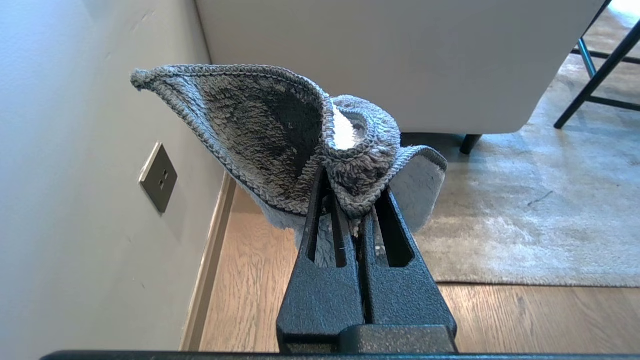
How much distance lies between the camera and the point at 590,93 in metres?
1.065

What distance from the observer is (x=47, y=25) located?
12.13 inches

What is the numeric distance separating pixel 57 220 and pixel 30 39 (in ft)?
0.556

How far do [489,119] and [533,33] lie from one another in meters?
0.239

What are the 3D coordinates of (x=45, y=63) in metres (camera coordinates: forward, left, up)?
(0.307, 0.261, 0.116)

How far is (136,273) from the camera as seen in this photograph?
47.8 centimetres

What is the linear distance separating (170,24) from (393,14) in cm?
43.4

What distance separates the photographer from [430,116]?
0.885 m

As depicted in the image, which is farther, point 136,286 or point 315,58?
point 315,58

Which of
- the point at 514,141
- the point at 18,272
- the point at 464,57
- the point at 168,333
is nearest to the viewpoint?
the point at 18,272

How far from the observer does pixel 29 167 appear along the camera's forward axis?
0.959 ft

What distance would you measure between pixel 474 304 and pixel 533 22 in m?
0.640

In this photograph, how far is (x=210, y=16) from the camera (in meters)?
0.681

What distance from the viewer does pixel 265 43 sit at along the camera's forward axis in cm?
72.5

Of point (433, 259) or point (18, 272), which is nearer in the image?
point (18, 272)

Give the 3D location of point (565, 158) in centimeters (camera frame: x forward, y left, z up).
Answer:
(107.3, -81.1, 8.9)

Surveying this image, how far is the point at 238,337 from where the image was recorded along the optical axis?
0.715 metres

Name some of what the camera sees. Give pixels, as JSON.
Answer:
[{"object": "cloth", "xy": [279, 130]}]
